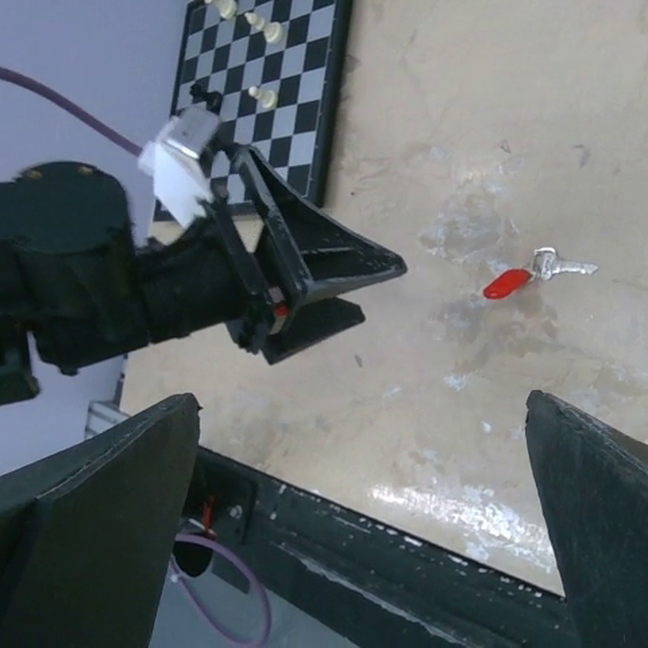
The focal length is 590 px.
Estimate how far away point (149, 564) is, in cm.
11.4
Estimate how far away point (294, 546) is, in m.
0.599
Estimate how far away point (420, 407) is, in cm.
53.0
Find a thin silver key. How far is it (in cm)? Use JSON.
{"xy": [548, 266], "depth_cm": 46.9}
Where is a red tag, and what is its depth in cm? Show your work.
Pixel: (513, 280)
Opposite edges: (486, 297), (527, 270)
Span in the image = √((527 - 486)² + (297 - 270)²) = 49 px
Real span ≈ 4.0 cm
Depth = focal length × real span / span in the image = 590 × 4.0 / 49 = 48.2 cm
